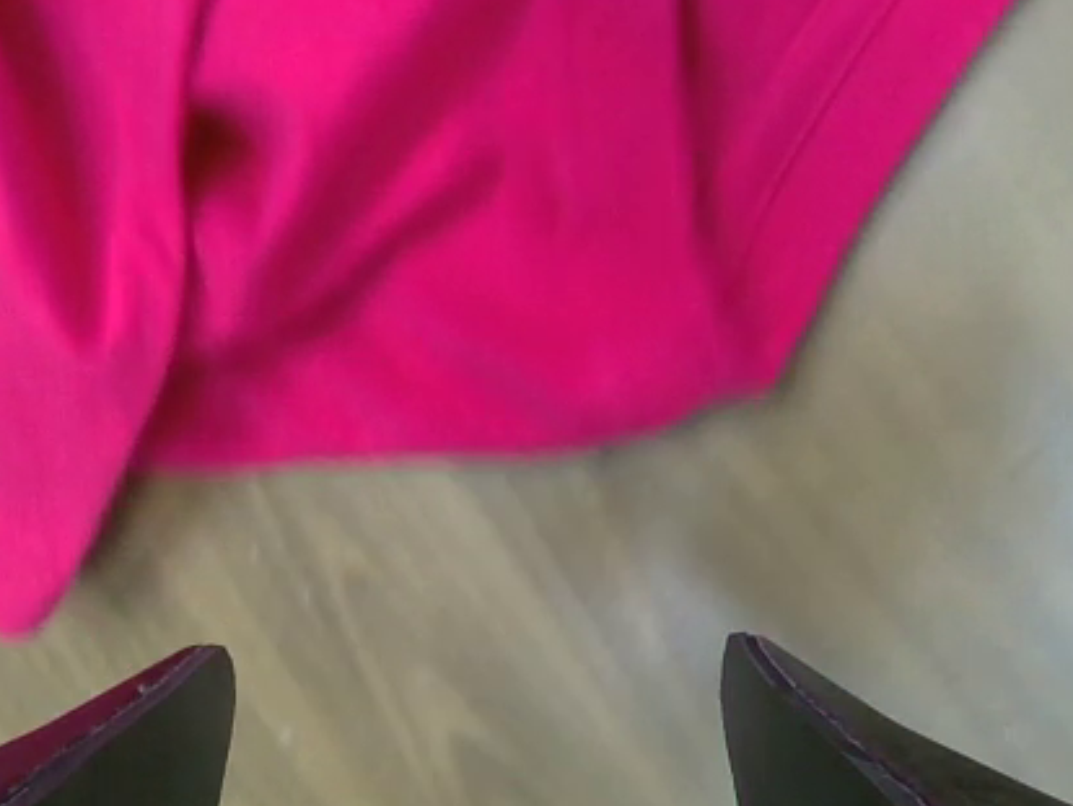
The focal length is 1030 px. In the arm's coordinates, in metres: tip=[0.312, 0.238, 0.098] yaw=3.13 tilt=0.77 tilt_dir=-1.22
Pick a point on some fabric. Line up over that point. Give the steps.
Fabric: pixel (99, 187)
Where the gripper would land: (589, 574)
Gap right in the picture ≈ -0.090 m
Gap up in the picture ≈ 0.077 m
Picture right, in the arm's axes = (cos(yaw), sin(yaw)) = (cos(3.13), sin(3.13)) = (-1.000, 0.012)
Picture up, in the arm's axes = (-sin(yaw), cos(yaw)) = (-0.012, -1.000)
Move = gap right × picture right + gap up × picture up = -0.090 × (-1.000, 0.012) + 0.077 × (-0.012, -1.000) = (0.089, -0.078) m
Target = tip + move = (0.312, 0.238) + (0.089, -0.078) = (0.401, 0.160) m
Distance to move = √(0.089² + (-0.078)²) = 0.118 m
Lined up to begin with (within 0.02 m)? 0.118 ≥ 0.02, so no
